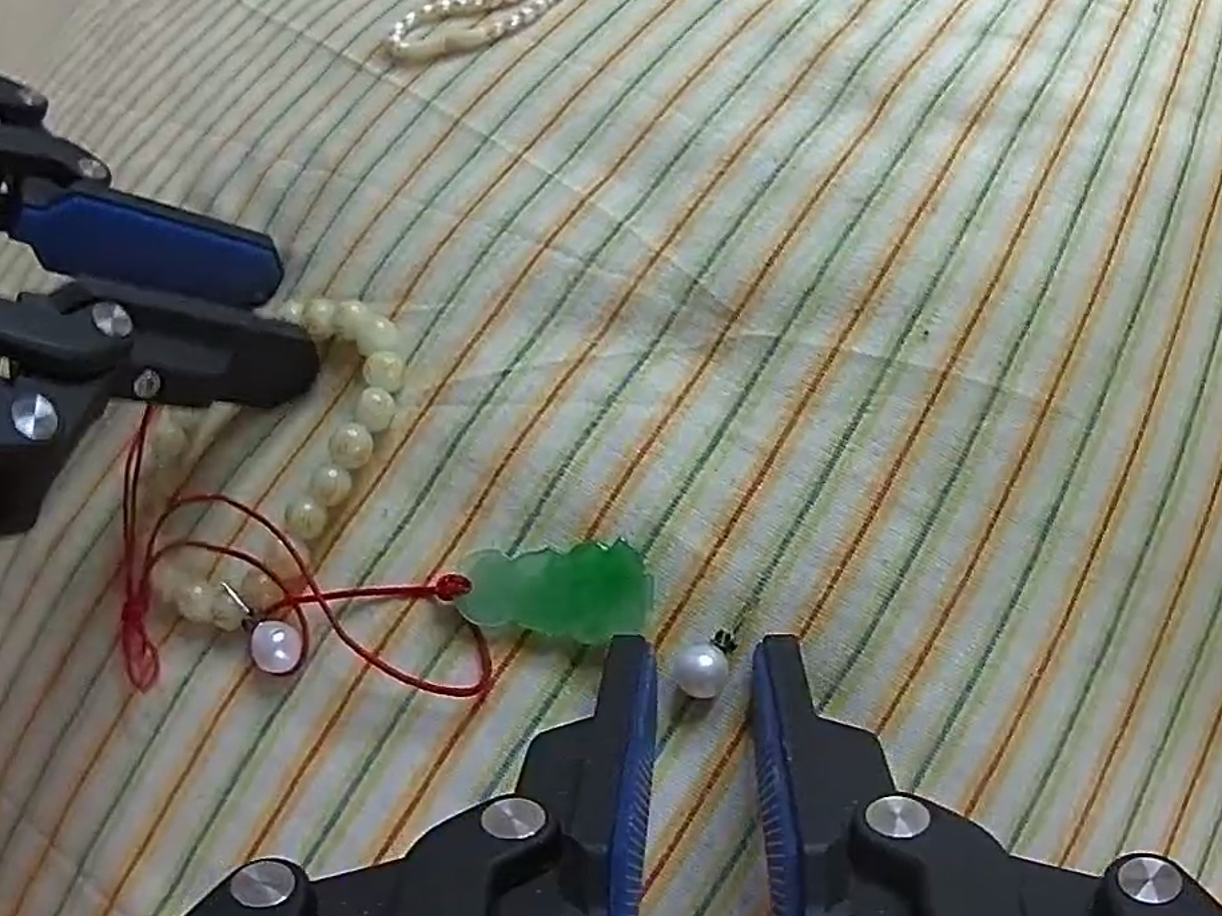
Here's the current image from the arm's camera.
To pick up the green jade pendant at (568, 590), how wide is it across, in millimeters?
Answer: Looks like 15 millimeters.
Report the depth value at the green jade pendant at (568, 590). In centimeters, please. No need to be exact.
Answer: The camera is 13 centimeters from the green jade pendant at (568, 590).
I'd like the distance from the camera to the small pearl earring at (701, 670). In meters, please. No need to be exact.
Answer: 0.12 meters.
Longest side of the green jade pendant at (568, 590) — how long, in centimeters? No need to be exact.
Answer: Around 3 centimeters long.
